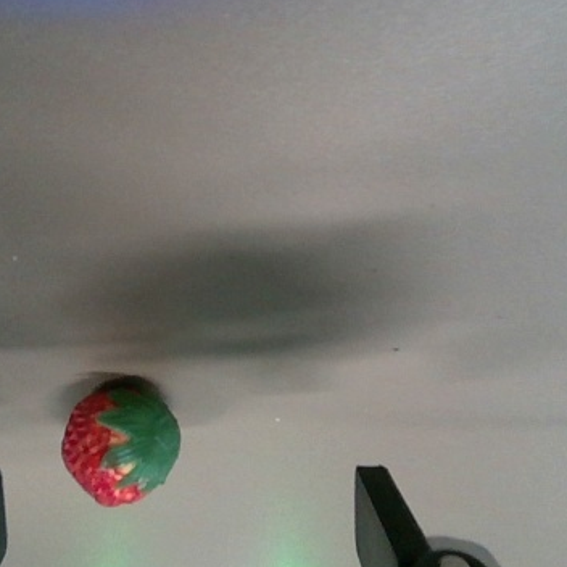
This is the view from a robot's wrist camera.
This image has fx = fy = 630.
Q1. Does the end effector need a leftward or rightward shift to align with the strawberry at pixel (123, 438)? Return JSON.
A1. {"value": "left"}

